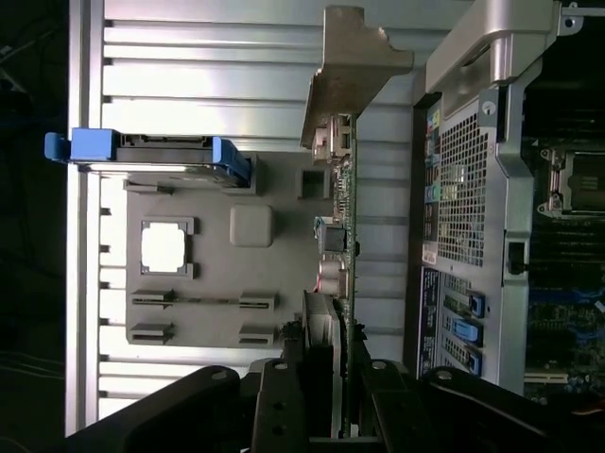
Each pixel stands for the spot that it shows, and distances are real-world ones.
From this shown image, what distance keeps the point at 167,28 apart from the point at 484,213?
1.191 feet

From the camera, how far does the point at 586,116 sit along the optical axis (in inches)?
14.49

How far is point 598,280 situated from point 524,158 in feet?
0.48

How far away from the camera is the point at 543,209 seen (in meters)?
0.37

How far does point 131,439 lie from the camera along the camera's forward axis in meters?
0.07

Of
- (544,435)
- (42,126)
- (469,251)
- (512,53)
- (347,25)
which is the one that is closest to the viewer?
(544,435)

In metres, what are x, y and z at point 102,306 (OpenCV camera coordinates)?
(-0.216, 0.082, 0.401)

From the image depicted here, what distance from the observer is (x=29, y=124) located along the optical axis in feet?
4.01

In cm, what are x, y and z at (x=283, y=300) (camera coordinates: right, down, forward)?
(-1.9, 7.3, 39.2)

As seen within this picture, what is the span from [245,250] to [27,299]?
1251 mm

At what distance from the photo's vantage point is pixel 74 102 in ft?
1.29

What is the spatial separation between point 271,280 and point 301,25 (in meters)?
0.27

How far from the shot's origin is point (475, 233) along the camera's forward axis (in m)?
0.26

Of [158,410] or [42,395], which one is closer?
[158,410]

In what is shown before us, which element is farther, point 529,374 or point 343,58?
point 529,374

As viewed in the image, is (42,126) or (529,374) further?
(42,126)

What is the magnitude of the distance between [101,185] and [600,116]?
51.9 centimetres

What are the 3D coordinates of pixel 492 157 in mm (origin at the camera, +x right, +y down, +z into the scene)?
(125, -49, 243)

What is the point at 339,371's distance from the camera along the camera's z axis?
0.399 ft

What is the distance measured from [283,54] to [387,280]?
263 mm

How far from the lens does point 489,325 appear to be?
242 mm

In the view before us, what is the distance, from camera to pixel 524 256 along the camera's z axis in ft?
0.74

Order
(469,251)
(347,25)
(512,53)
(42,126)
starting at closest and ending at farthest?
(347,25) < (512,53) < (469,251) < (42,126)
